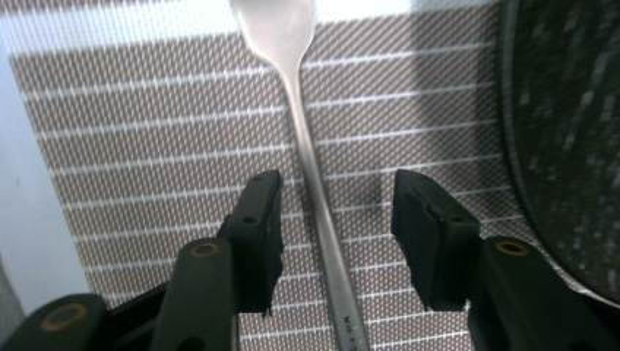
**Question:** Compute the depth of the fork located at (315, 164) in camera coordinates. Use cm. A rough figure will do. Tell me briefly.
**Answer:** Close to 11cm.

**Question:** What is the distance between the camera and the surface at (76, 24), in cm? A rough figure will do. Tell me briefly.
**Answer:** 10cm.

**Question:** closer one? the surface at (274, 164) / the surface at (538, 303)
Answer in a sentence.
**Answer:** The nearer one is the surface at (538, 303).

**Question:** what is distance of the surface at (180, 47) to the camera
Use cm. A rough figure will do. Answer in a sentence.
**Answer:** That's 10cm.

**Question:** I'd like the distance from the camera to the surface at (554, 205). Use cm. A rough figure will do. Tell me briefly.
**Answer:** 10cm from the camera.

